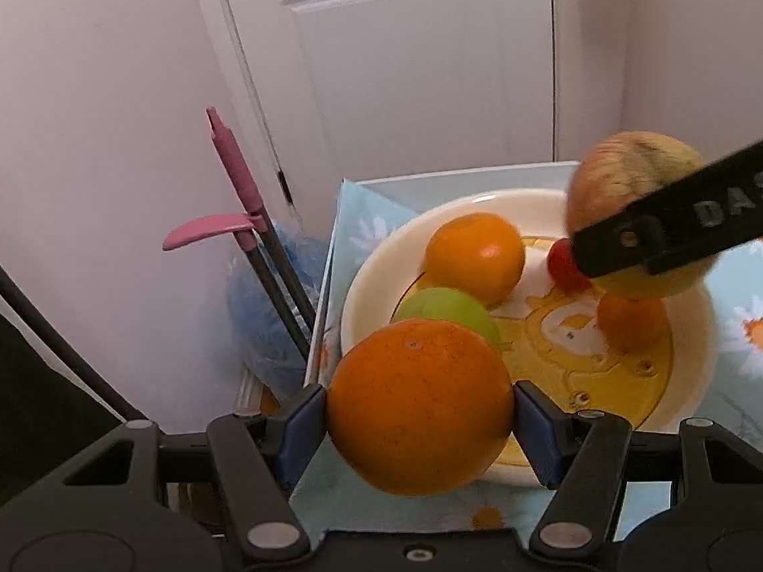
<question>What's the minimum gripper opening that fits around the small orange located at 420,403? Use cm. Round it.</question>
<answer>Around 5 centimetres.</answer>
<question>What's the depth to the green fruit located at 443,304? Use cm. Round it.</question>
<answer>Around 23 centimetres.</answer>
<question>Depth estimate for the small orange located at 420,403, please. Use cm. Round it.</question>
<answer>Around 12 centimetres.</answer>
